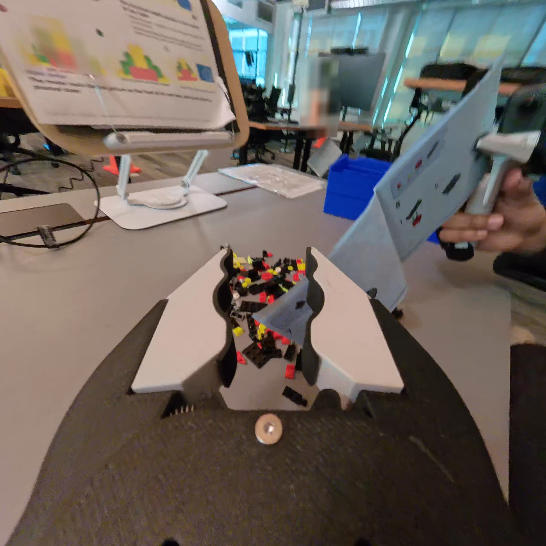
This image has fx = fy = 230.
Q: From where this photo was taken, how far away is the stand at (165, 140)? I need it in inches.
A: approximately 13.4 in
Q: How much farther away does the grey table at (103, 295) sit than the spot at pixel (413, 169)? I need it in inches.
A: approximately 4.1 in
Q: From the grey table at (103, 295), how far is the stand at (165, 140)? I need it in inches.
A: approximately 9.4 in
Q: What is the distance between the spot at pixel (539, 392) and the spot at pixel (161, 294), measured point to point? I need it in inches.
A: approximately 15.3 in
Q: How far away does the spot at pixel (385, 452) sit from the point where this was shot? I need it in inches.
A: approximately 1.8 in
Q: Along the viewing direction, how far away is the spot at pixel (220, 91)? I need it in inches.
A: approximately 16.2 in
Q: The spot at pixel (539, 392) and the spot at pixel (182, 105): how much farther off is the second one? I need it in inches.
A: approximately 6.3 in
